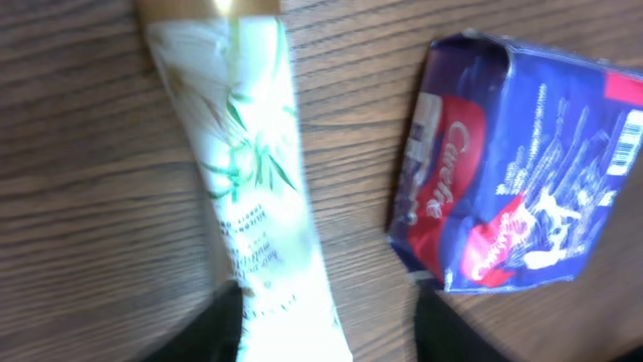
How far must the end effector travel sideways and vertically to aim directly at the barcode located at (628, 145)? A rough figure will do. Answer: right by 15 centimeters; up by 2 centimeters
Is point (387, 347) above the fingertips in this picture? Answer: no
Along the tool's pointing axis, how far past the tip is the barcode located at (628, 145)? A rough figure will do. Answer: 8 centimeters
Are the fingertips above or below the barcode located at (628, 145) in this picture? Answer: below
